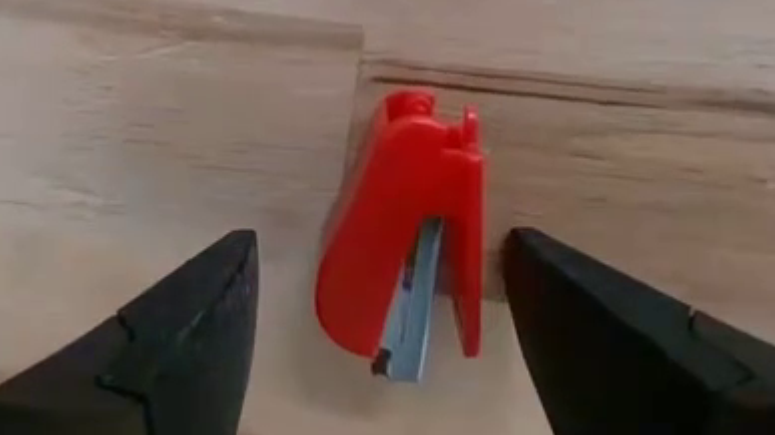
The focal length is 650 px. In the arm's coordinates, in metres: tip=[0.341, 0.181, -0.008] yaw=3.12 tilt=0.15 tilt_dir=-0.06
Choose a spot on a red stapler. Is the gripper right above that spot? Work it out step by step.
Red stapler: at (407, 233)
Spot straight below the gripper: (394, 255)
Error right in the image ≈ 0.003 m
Error up in the image ≈ 0.008 m
Image right, in the arm's axes = (cos(yaw), sin(yaw)) = (cos(3.12), sin(3.12)) = (-1.000, 0.022)
Image up, in the arm's axes = (-sin(yaw), cos(yaw)) = (-0.022, -1.000)
Move = error right * image right + error up * image up = 0.003 * (-1.000, 0.022) + 0.008 * (-0.022, -1.000) = (-0.003, -0.008) m
Goal = tip + move = (0.341, 0.181) + (-0.003, -0.008) = (0.338, 0.173) m
Distance to move = sqrt((-0.003)^2 + (-0.008)^2) = 0.009 m
Lined up (within 0.02 m)? 0.009 < 0.02, so yes
